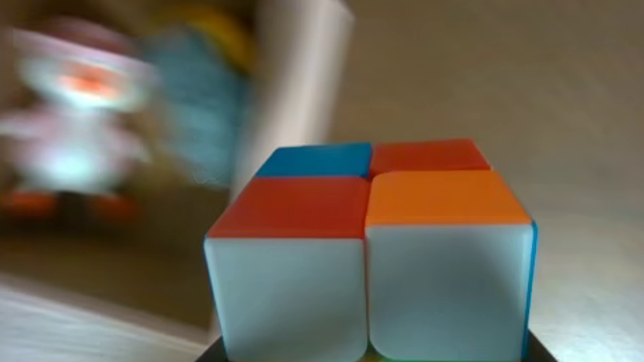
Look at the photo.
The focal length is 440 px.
[request] Which one's further back, the spot at (x=88, y=12) or the spot at (x=559, y=160)?
[reply] The spot at (x=88, y=12)
[request] From this vantage point, how far off is the spot at (x=355, y=350)?
[reply] 71 millimetres
[request] how much farther is the spot at (x=578, y=343) compared to the spot at (x=390, y=292)
[reply] 208 millimetres
[request] What's the z-distance of the spot at (x=39, y=285) from the camera?
[reply] 249 millimetres
[request] Depth to the spot at (x=178, y=126), please.
[reply] 238 millimetres
[request] What is the Euclidean distance between the spot at (x=578, y=343) and the spot at (x=390, y=292)?
[reply] 277 millimetres
